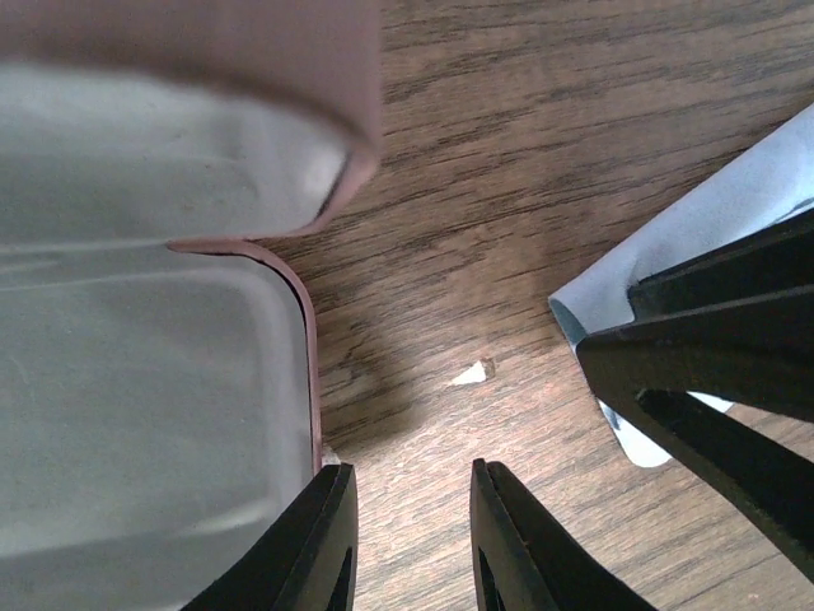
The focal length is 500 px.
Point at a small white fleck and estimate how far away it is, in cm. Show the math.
Pixel: (471, 373)
Endpoints: (452, 385), (494, 364)
Span in the image = sqrt((494 - 452)**2 + (385 - 364)**2) = 47 px
Physical span ~ 1.1 cm
Depth = focal length * physical span / span in the image = 500 * 1.1 / 47 = 11.7 cm
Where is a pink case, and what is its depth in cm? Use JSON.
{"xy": [140, 382], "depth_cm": 9.6}
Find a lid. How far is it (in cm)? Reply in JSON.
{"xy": [190, 51], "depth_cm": 9.8}
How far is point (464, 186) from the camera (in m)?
0.11
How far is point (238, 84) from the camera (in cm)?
10.2
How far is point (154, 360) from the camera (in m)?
0.10
